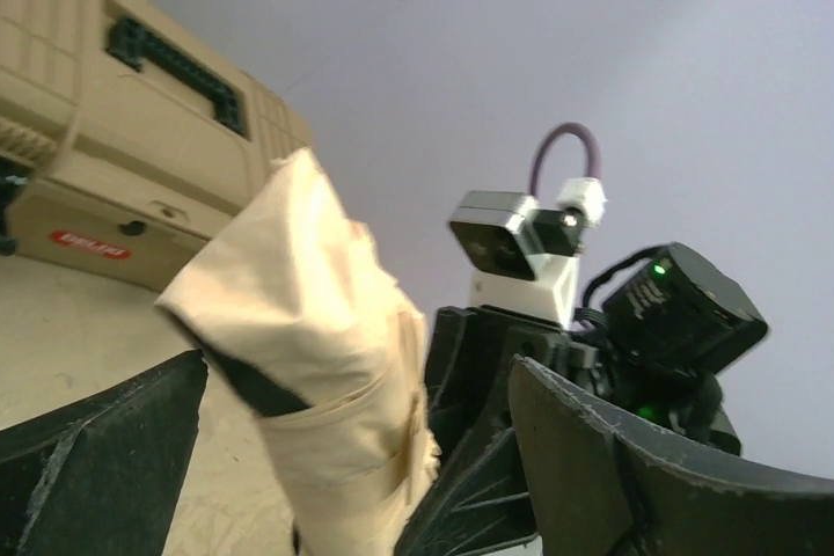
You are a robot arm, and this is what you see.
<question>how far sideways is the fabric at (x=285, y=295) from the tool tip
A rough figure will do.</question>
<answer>left: 2cm</answer>
